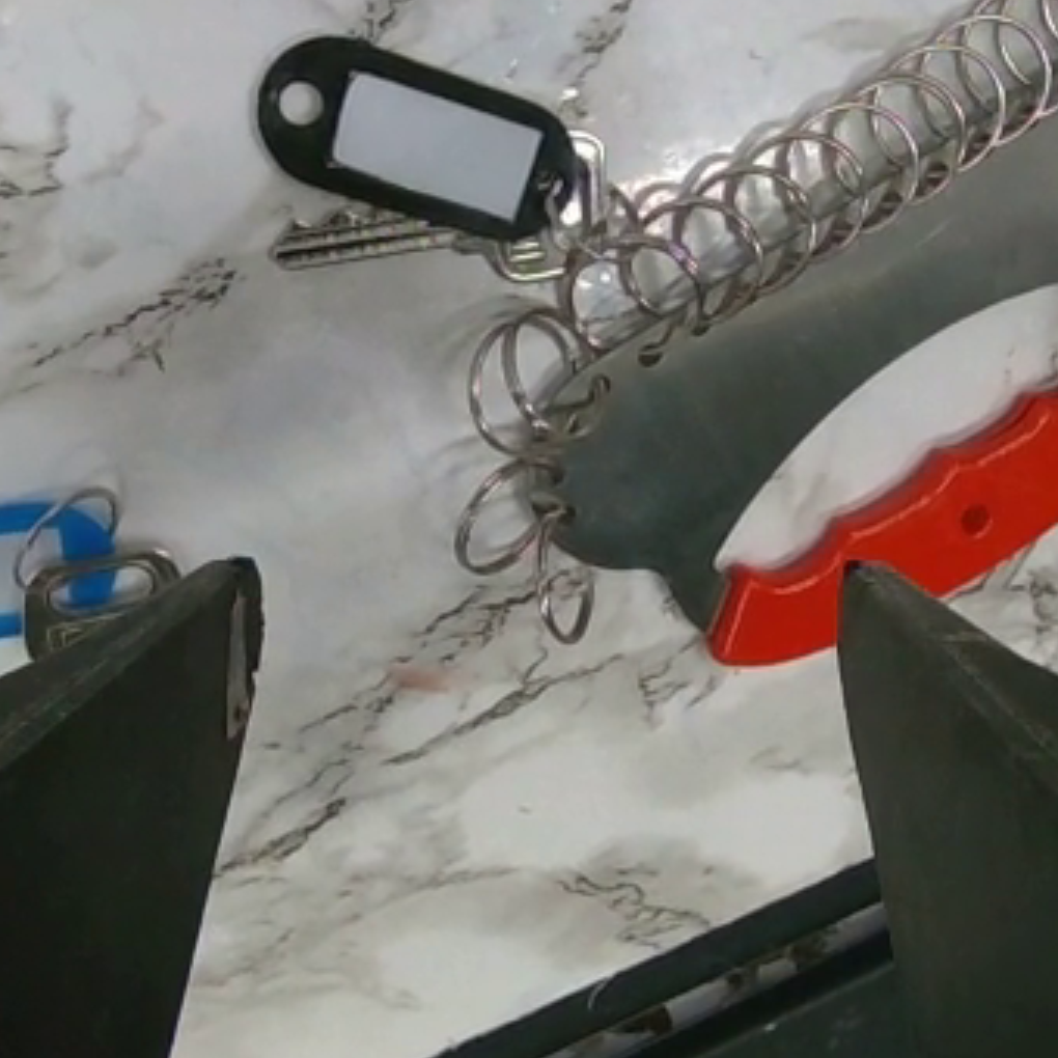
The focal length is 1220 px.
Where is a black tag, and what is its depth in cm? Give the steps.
Location: (384, 129)
Edge pixels: (259, 84), (569, 197)
Size in pixels = √((569 - 259)² + (197 - 84)²) = 330 px
True size ≈ 4.9 cm
Distance from the camera = focal length · true size / size in pixels = 1220 · 4.9 / 330 = 18.1 cm
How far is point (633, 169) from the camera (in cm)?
20.0
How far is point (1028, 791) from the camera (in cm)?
8.6
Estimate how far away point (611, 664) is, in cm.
23.5
